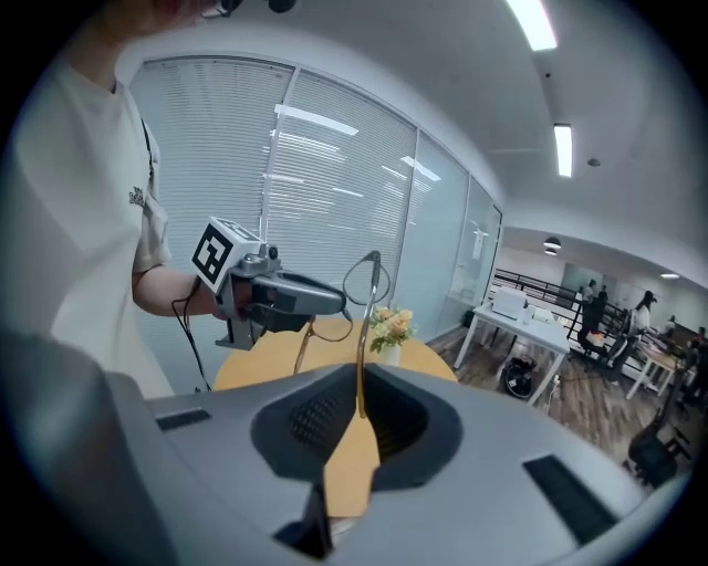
(1) I'd like the distance from the camera to point (x=248, y=258).
Solution: ~17 cm
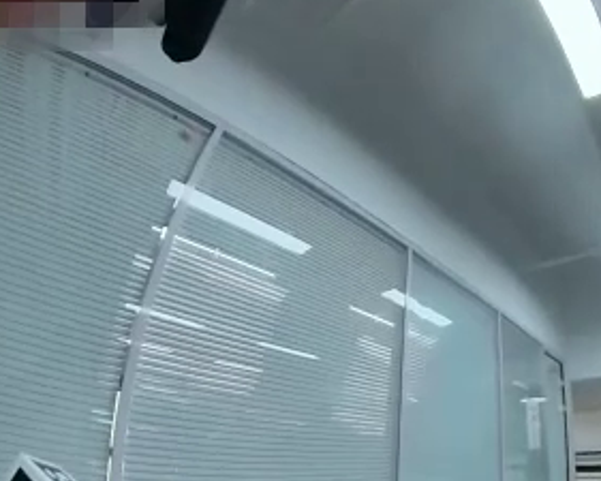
(2) I'd like the distance from the camera to point (x=415, y=283).
Solution: ~171 cm
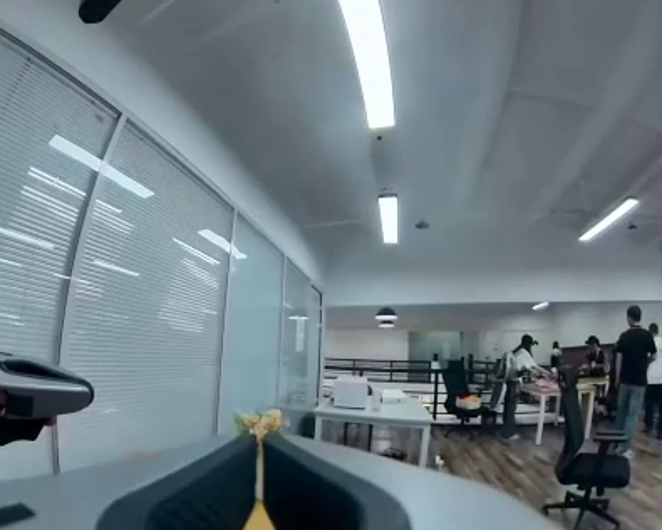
(3) I'd like the distance from the camera to point (x=396, y=371).
Solution: ~611 cm
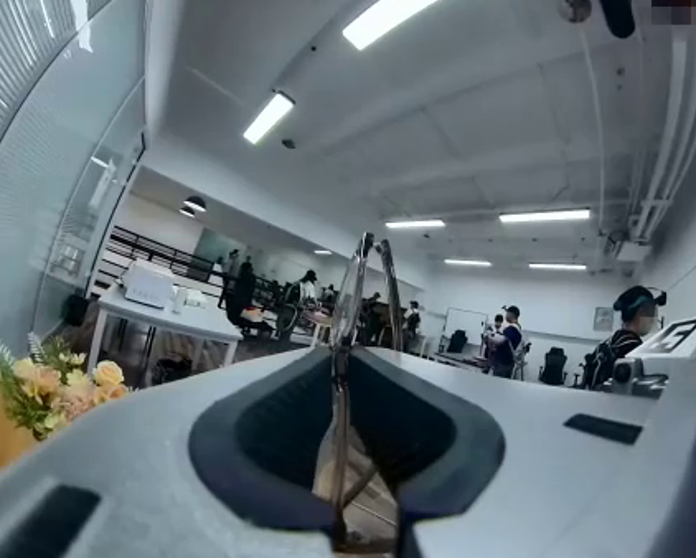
(4) I'd like the distance from the camera to point (x=210, y=52).
Solution: ~210 cm
